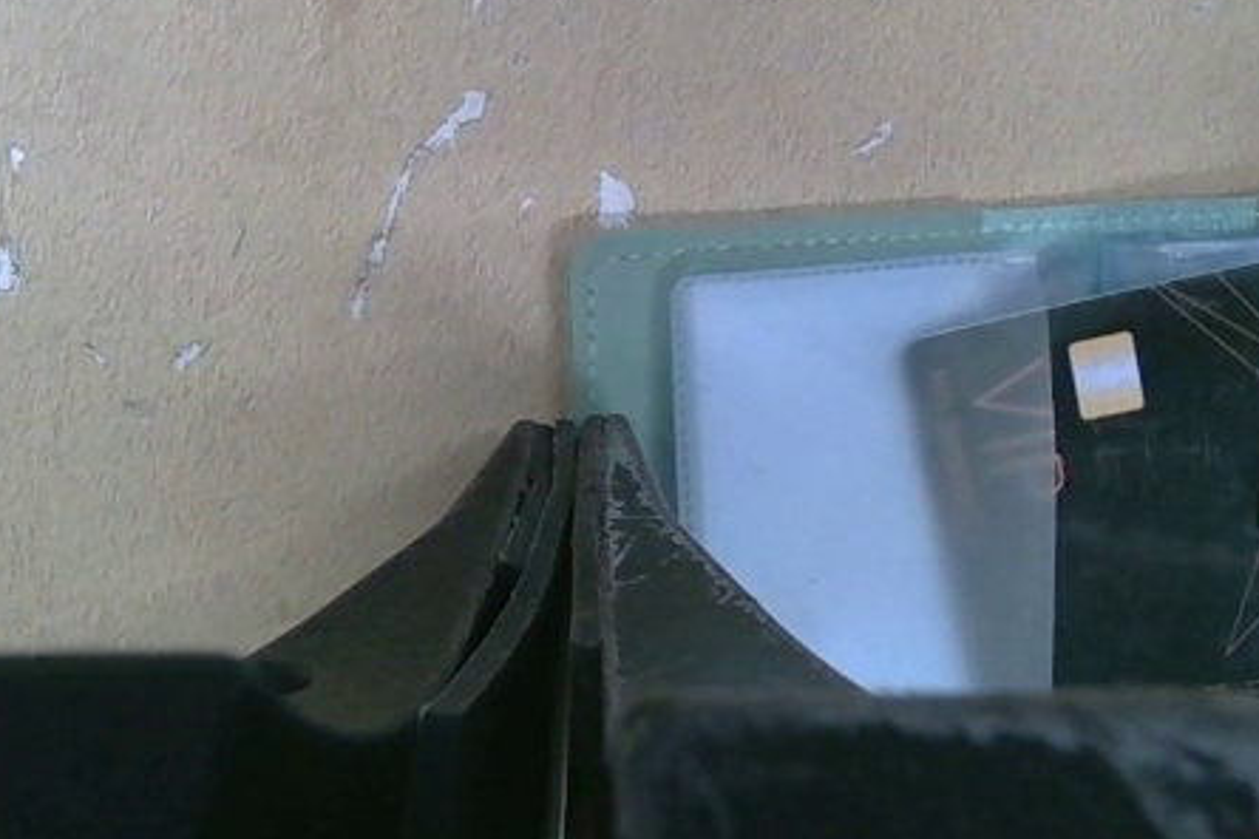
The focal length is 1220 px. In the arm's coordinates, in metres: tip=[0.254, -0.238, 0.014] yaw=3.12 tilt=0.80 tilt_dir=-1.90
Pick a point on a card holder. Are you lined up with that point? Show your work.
Card holder: pixel (784, 239)
Where the gripper would land if lowered straight down: (564, 436)
Offset right in the picture: about 0.029 m
Offset up in the picture: about 0.025 m
Picture right, in the arm's axes = (cos(yaw), sin(yaw)) = (cos(3.12), sin(3.12)) = (-1.000, 0.022)
Picture up, in the arm's axes = (-sin(yaw), cos(yaw)) = (-0.022, -1.000)
Move = offset right * picture right + offset up * picture up = 0.029 * (-1.000, 0.022) + 0.025 * (-0.022, -1.000) = (-0.030, -0.024) m
Goal = tip + move = (0.254, -0.238) + (-0.030, -0.024) = (0.224, -0.262) m
Length of the move = sqrt((-0.030)^2 + (-0.024)^2) = 0.038 m
Lined up (within 0.02 m)? 0.038 >= 0.02, so no
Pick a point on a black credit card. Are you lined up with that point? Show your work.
Black credit card: pixel (1178, 517)
Where the gripper would land if lowered straight down: (564, 436)
Offset right in the picture: about 0.081 m
Offset up in the picture: about -0.013 m
Picture right, in the arm's axes = (cos(yaw), sin(yaw)) = (cos(3.12), sin(3.12)) = (-1.000, 0.022)
Picture up, in the arm's axes = (-sin(yaw), cos(yaw)) = (-0.022, -1.000)
Move = offset right * picture right + offset up * picture up = 0.081 * (-1.000, 0.022) + (-0.013) * (-0.022, -1.000) = (-0.081, 0.015) m
Goal = tip + move = (0.254, -0.238) + (-0.081, 0.015) = (0.173, -0.223) m
Length of the move = sqrt((-0.081)^2 + 0.015^2) = 0.082 m
Lined up (within 0.02 m)? 0.082 >= 0.02, so no
